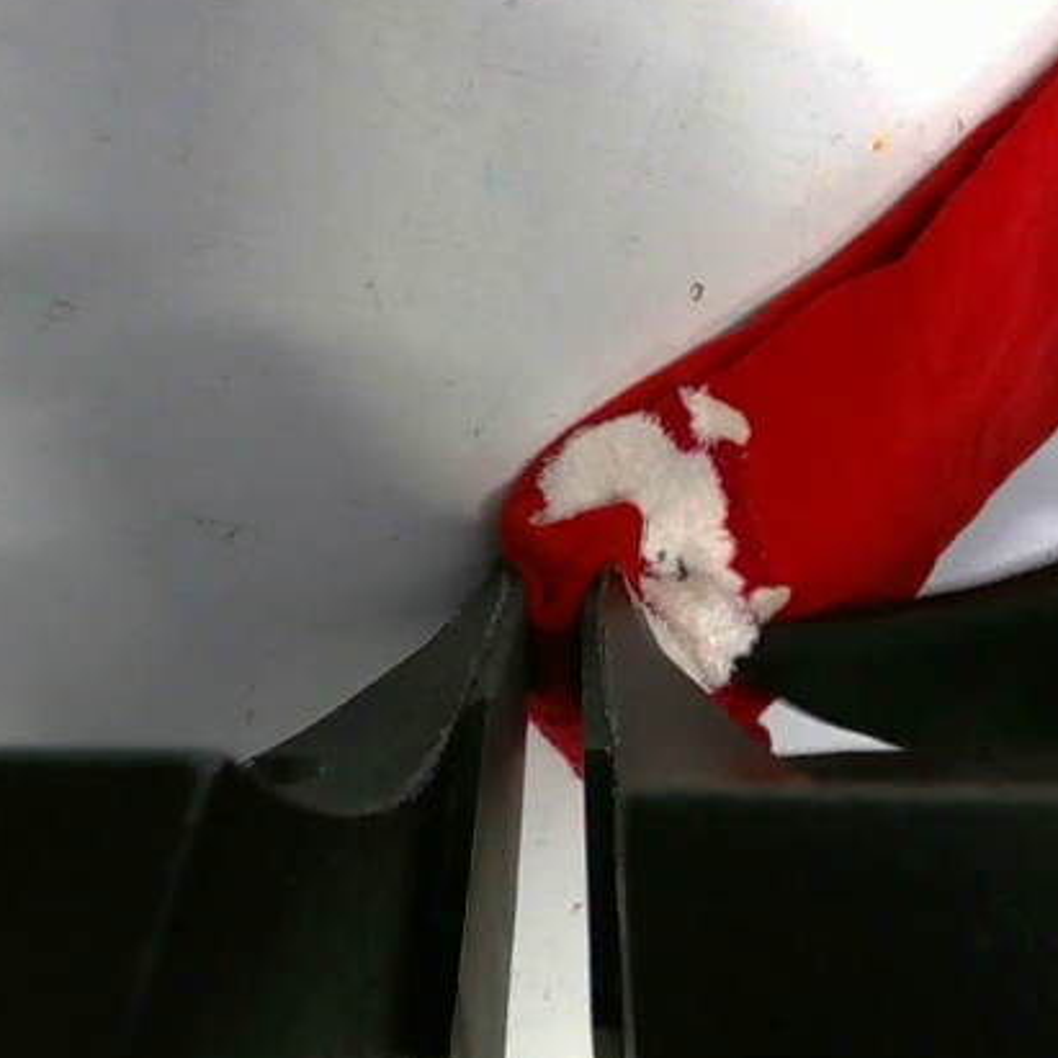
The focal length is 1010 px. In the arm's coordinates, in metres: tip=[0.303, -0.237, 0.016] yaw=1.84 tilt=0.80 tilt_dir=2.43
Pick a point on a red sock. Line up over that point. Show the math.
Red sock: at (791, 472)
Going straight down, the gripper lands at: (529, 561)
Offset right in the image ~ 0.049 m
Offset up in the image ~ 0.003 m
Image right, in the arm's axes = (cos(yaw), sin(yaw)) = (cos(1.84), sin(1.84)) = (-0.266, 0.964)
Image up, in the arm's axes = (-sin(yaw), cos(yaw)) = (-0.964, -0.266)
Move = offset right * image right + offset up * image up = 0.049 * (-0.266, 0.964) + 0.003 * (-0.964, -0.266) = (-0.016, 0.046) m
New position = tip + move = (0.303, -0.237) + (-0.016, 0.046) = (0.287, -0.191) m
Distance to move = sqrt((-0.016)**2 + 0.046**2) = 0.049 m
Lined up before the move (within 0.02 m)? 0.049 >= 0.02, so no
